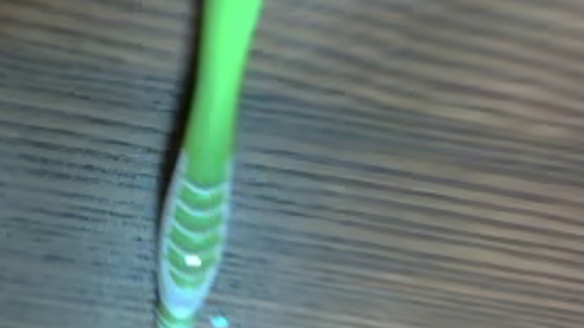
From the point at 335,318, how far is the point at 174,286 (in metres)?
0.04

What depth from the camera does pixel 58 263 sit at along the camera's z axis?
0.14 metres

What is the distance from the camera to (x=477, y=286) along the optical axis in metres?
0.17

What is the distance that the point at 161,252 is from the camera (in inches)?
5.51

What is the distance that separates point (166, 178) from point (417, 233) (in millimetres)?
56

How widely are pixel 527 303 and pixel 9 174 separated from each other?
120mm

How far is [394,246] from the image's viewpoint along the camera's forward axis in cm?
15.8

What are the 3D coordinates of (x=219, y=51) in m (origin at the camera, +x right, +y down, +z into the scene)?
(-0.013, -0.020, 0.120)

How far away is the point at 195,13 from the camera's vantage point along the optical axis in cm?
12.3

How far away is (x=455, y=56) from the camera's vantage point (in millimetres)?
137

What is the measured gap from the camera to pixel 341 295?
0.534 ft

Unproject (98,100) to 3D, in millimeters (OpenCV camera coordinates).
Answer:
(-37, -12, 128)

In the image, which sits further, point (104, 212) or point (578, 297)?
point (578, 297)

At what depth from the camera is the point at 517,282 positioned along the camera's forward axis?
0.555 feet

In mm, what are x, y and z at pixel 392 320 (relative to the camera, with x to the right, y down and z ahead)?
(22, 36, 169)

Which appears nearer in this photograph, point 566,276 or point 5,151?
point 5,151

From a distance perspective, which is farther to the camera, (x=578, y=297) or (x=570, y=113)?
(x=578, y=297)

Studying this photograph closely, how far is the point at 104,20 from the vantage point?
0.12 metres

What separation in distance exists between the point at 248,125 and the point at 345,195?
27 mm

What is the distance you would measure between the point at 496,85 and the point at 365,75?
2.6 cm

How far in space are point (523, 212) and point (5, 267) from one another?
112 mm
